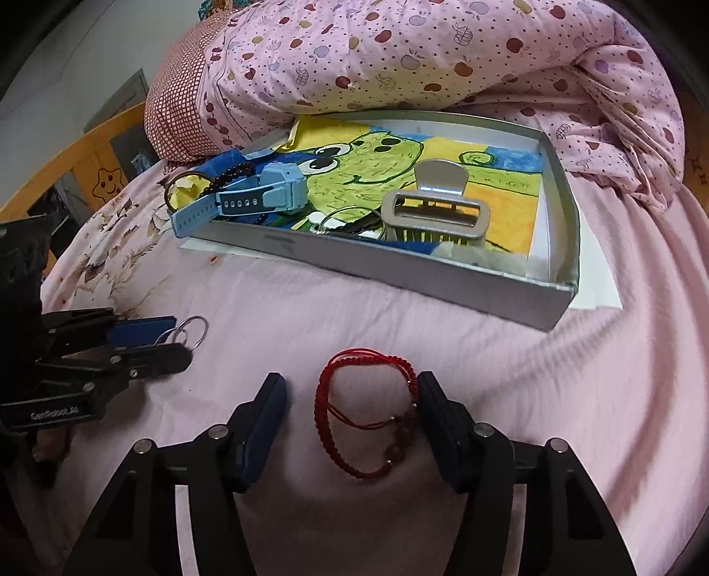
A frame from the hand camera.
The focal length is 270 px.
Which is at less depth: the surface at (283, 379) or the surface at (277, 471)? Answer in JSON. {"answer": "surface at (277, 471)"}
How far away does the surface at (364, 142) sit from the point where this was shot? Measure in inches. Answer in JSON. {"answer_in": 11.5}
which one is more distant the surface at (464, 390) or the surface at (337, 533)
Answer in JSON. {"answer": "surface at (464, 390)"}
